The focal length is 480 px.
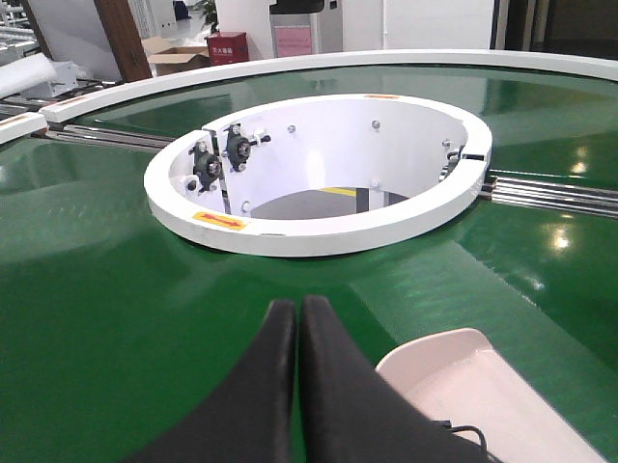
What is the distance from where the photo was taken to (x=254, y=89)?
1.446 metres

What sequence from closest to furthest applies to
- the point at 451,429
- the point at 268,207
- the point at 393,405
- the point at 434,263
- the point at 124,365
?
1. the point at 393,405
2. the point at 451,429
3. the point at 124,365
4. the point at 434,263
5. the point at 268,207

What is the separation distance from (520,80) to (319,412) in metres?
1.358

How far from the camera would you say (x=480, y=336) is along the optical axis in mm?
435

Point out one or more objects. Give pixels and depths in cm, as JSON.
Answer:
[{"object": "dustpan", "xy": [463, 367], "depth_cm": 42.7}]

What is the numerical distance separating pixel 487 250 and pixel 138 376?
41.9 cm

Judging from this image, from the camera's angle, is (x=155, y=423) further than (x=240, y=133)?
No

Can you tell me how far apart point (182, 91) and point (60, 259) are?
95.7cm

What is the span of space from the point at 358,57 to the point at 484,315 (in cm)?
126.5

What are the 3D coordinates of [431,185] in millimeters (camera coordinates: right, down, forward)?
(288, -52, 1019)

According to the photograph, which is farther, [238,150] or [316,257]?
[238,150]

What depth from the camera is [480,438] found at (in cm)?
36.1

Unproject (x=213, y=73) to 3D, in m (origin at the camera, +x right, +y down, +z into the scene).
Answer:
(-0.269, -0.447, 1.566)

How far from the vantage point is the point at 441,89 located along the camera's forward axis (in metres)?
1.260

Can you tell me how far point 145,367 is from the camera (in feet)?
1.540

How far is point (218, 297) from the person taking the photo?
554 mm

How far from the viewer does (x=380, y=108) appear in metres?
1.084

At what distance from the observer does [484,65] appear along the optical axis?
1449mm
